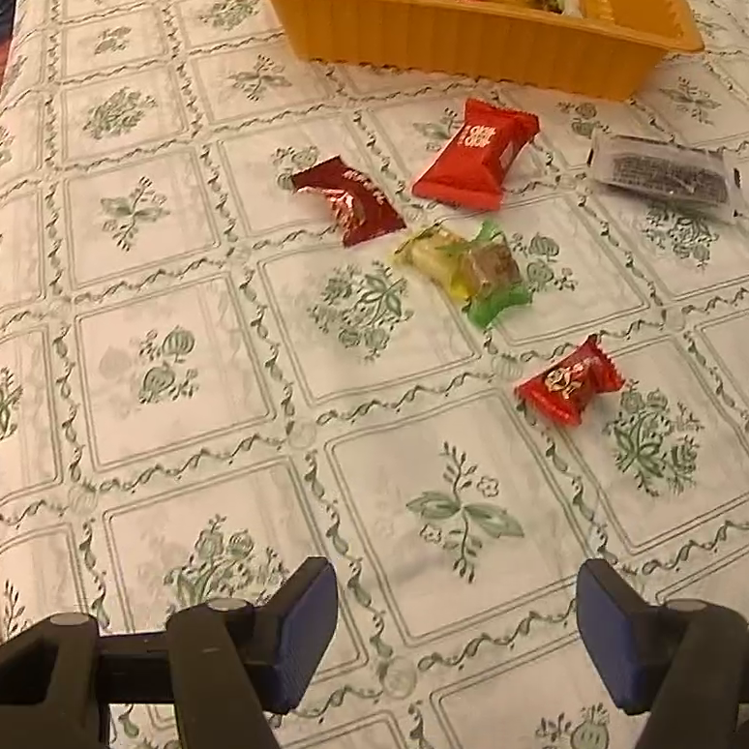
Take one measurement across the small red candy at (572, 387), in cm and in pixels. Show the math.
Real size ~ 3.6 cm
Edge pixels: (536, 411), (612, 362)
Apparent size = sqrt((612 - 536)**2 + (411 - 362)**2) = 90 px
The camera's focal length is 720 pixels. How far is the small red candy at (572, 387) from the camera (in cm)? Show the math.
Distance from the camera = focal length * real size / apparent size = 720 * 3.6 / 90 = 28.8 cm
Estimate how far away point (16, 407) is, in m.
0.260
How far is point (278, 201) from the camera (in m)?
0.339
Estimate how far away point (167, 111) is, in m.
0.377
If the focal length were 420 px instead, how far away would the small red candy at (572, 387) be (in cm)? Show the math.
Distance from the camera = focal length * real size / apparent size = 420 * 3.6 / 90 = 16.8 cm
